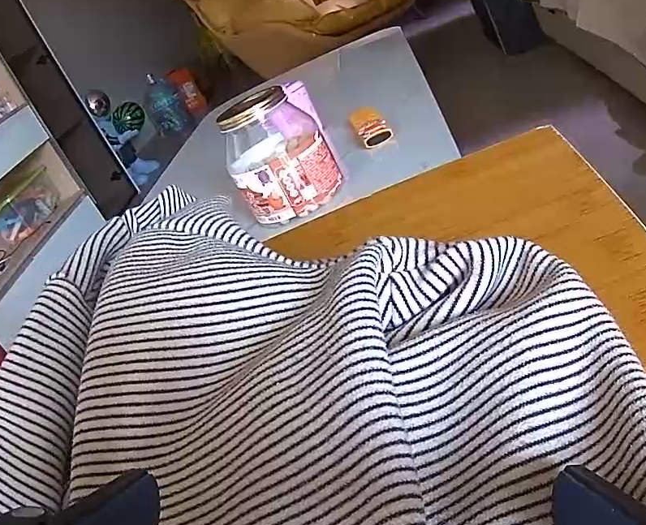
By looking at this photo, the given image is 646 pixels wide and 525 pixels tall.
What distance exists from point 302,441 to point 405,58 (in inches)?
43.36

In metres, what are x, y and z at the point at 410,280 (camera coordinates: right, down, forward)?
(0.030, 0.006, 0.208)

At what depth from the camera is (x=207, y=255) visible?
0.793 ft

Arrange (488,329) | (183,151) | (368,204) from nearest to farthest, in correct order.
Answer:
(488,329) → (368,204) → (183,151)

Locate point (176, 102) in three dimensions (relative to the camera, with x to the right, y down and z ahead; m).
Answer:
(-1.035, -1.145, 4.123)

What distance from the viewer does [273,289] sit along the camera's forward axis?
0.229 meters

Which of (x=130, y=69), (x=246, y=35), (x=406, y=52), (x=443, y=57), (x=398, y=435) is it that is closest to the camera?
(x=398, y=435)

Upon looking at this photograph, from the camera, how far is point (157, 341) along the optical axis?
0.689ft

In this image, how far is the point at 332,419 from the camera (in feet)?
0.539

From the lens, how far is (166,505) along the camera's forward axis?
17.1cm

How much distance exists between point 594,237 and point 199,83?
4.900 m

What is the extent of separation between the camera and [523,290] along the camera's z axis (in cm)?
19.6

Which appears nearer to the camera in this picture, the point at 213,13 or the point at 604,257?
the point at 604,257

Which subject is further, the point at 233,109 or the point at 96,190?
the point at 96,190

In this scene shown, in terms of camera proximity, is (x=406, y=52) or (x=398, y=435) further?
(x=406, y=52)

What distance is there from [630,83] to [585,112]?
0.218 metres

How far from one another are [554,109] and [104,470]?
5.650 ft

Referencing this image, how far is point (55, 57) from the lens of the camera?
305.2 centimetres

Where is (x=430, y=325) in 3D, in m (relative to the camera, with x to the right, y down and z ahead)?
(0.035, 0.020, 0.193)

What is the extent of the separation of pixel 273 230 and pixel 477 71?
5.971 ft

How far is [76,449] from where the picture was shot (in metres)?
0.182

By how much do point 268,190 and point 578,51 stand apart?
1476 mm

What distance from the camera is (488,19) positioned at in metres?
2.207
